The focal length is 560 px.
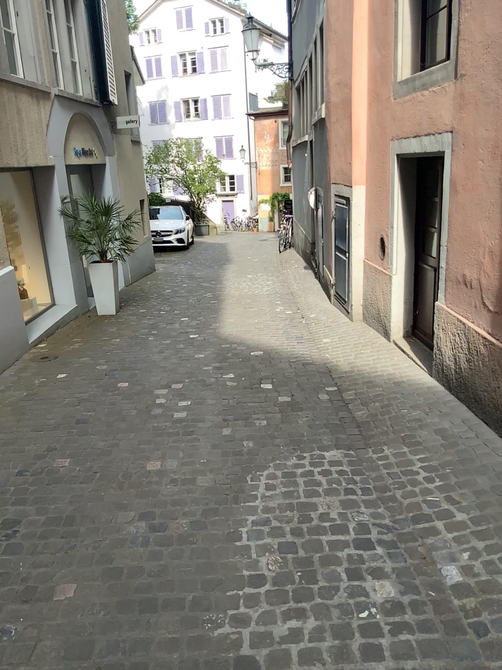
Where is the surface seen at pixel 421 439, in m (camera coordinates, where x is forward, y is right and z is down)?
(3.31, 1.02, 0.67)

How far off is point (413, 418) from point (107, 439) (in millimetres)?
1972

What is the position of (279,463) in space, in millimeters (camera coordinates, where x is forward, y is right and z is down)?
(3189, 172, 778)

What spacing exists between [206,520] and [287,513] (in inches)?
15.5

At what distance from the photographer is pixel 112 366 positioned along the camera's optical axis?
4996 mm

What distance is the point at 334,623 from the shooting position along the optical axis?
202cm

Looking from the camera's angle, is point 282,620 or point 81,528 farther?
point 81,528

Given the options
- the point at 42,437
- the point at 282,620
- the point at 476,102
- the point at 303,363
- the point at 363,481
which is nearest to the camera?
the point at 282,620

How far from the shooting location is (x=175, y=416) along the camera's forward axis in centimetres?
390

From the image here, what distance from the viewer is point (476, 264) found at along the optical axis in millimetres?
3383

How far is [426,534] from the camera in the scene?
97.6 inches

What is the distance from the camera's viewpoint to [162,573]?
231 cm

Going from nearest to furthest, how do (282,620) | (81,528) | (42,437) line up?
(282,620), (81,528), (42,437)

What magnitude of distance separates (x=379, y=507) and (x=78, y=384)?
278cm

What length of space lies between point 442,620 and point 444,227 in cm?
255

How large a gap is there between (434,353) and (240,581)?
8.23 feet

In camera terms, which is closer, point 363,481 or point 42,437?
point 363,481

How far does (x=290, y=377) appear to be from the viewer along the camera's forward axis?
4602 mm

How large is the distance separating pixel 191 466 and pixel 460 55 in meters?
2.93

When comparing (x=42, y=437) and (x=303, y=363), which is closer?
(x=42, y=437)

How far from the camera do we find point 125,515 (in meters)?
2.71

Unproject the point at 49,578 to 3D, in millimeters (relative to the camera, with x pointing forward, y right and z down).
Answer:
(2299, -829, 1037)

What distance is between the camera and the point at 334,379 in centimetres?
448
